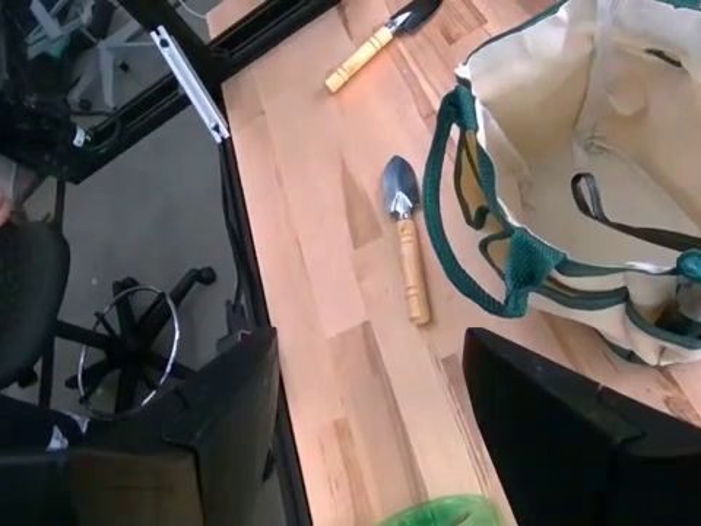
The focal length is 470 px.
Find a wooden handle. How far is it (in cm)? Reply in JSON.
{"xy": [373, 46], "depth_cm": 53.6}
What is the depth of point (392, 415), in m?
0.37
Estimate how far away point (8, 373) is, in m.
1.12
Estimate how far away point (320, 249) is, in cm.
46.9
